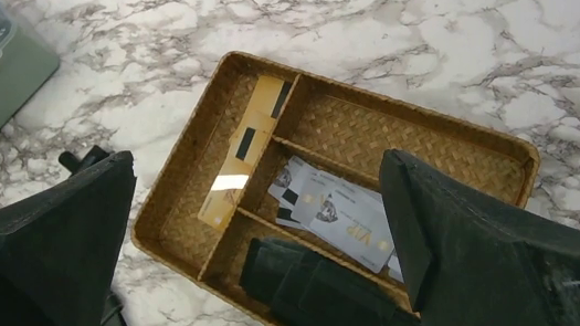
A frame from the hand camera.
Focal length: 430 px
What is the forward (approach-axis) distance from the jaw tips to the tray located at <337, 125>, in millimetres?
That'd be 232 mm.

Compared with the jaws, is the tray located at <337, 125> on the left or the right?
Right, no doubt.

